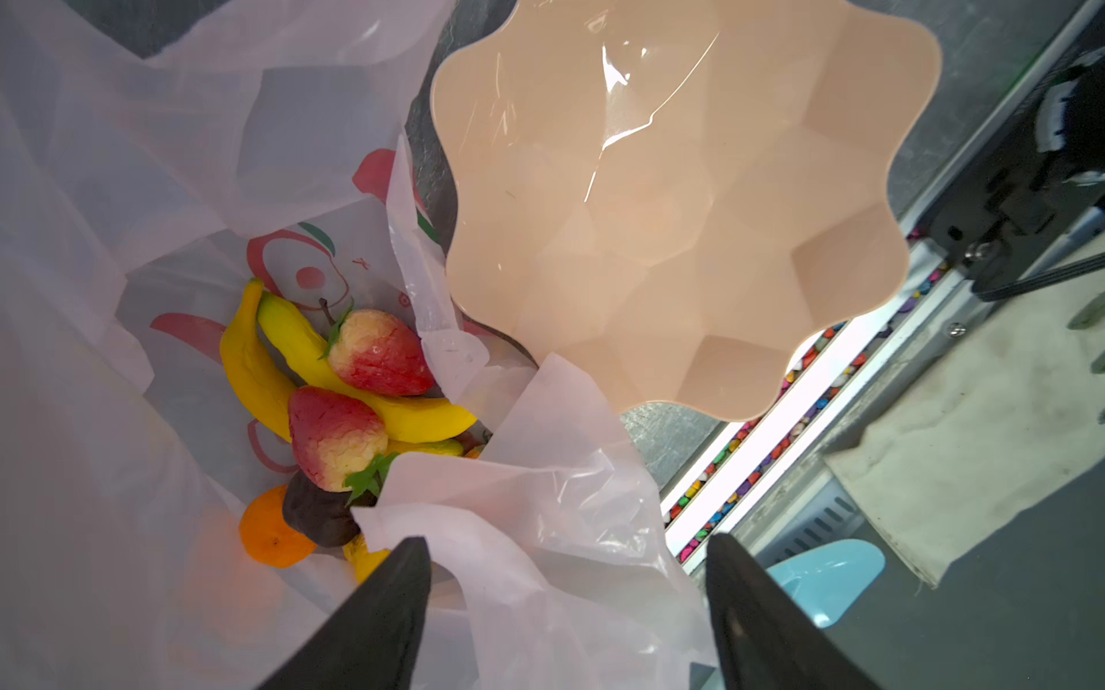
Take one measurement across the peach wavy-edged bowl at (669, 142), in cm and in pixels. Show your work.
Physical size ~ 23.1 cm
Edge pixels: (458, 210), (890, 210)
Size in the image = 890 - 458 = 432 px
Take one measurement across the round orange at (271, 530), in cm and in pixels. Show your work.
Physical size ~ 5.8 cm
Edge pixels: (256, 499), (289, 565)
Size in the image = sqrt((289 - 256)**2 + (565 - 499)**2) = 74 px
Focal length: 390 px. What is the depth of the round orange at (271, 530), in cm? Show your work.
Distance = focal length * physical size / size in the image = 390 * 5.8 / 74 = 30.6 cm
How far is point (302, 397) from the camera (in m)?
0.261
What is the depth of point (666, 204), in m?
0.255
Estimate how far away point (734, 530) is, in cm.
31.2
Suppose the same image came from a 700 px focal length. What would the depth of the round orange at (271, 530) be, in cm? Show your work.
Distance = focal length * physical size / size in the image = 700 * 5.8 / 74 = 54.9 cm
